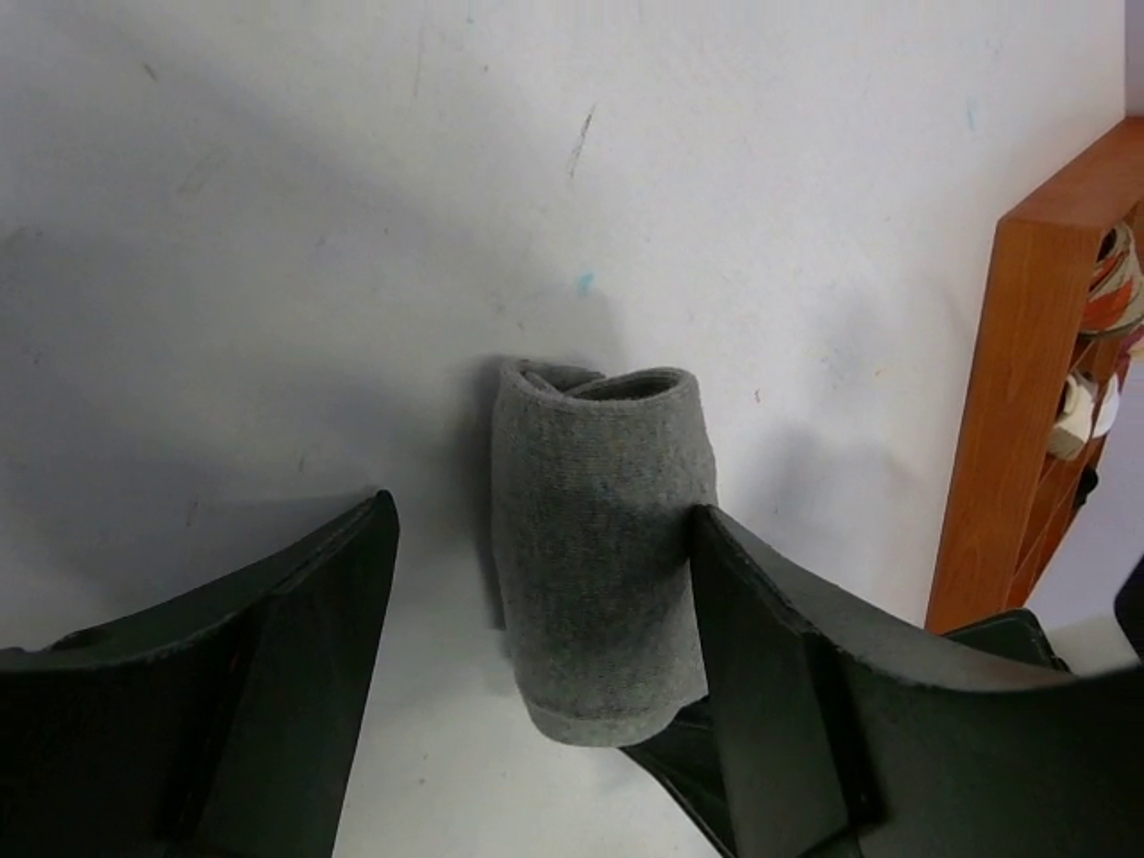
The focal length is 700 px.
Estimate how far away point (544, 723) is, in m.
0.168
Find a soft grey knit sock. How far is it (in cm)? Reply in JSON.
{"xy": [601, 460], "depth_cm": 14.7}
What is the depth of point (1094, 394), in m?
0.429
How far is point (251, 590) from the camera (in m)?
0.092
